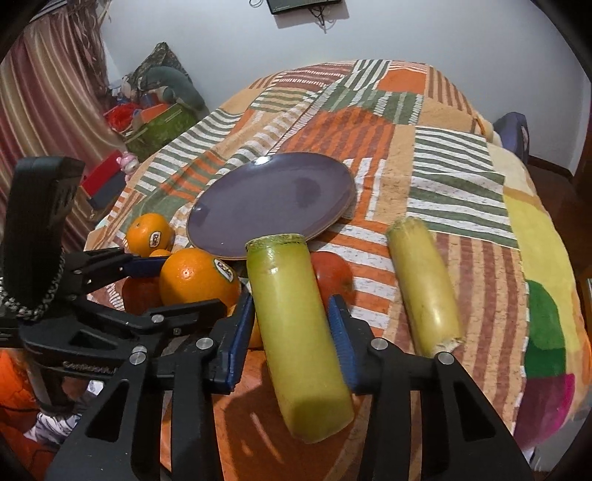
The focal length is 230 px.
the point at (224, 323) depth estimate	9.1 cm.
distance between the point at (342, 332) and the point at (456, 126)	48.0 cm.
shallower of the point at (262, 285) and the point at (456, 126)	The point at (262, 285).
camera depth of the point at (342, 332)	8.8 cm.
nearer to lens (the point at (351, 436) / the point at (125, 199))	The point at (351, 436).
